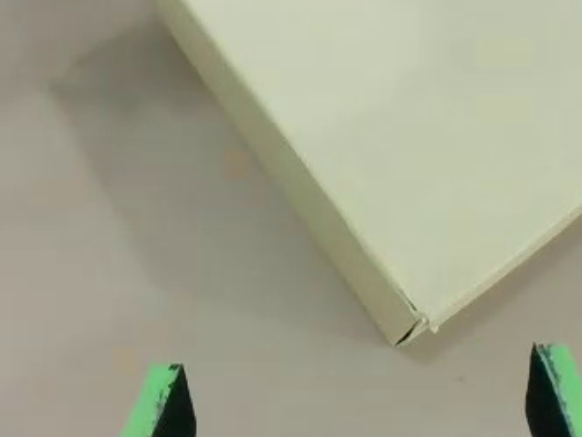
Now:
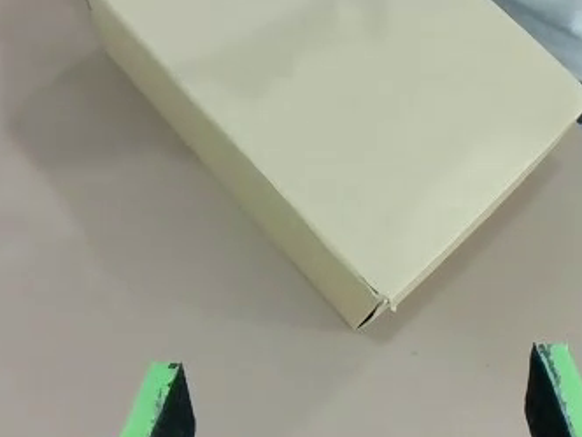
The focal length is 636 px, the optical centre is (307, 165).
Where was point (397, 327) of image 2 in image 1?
[439, 349]
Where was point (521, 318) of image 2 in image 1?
[579, 354]
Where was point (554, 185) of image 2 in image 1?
out of view
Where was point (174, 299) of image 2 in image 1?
[200, 290]
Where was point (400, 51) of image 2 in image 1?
[474, 40]
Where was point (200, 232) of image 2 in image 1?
[238, 221]
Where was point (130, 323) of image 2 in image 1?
[150, 311]
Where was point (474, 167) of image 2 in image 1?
[545, 177]
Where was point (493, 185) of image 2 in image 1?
[565, 200]
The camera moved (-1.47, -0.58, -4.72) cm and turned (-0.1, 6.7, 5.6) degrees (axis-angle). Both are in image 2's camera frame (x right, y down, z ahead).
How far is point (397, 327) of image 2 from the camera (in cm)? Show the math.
Same point in image 1: (439, 349)
Lens distortion: too large to triangulate
Estimated depth ≈ 47.3 cm
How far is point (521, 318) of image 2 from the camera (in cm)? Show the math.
Same point in image 1: (579, 354)
Lens distortion: too large to triangulate
Estimated depth ≈ 48.0 cm
